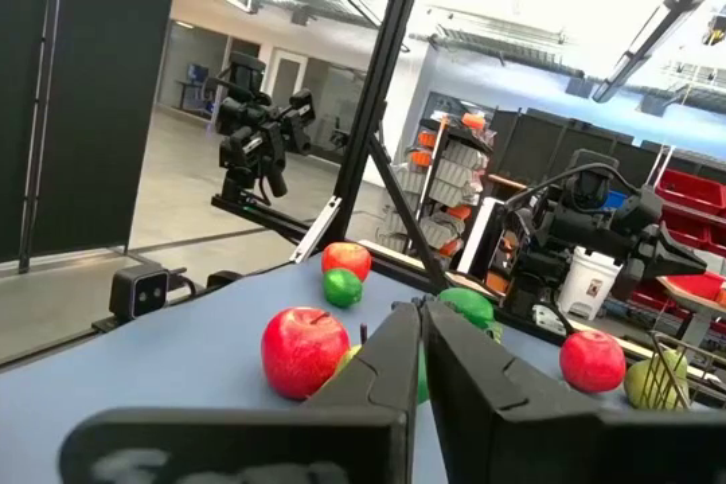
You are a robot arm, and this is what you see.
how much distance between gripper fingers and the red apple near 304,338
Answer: about 0.275 metres
